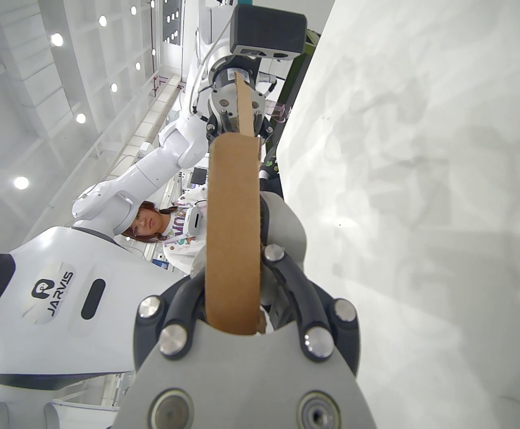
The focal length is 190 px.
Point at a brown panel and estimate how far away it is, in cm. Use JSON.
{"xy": [232, 244], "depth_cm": 7.6}
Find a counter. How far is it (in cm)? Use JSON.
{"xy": [406, 163], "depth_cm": 21.4}
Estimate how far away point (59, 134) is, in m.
3.731
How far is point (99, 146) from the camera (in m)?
4.820
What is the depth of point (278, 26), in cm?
15.9
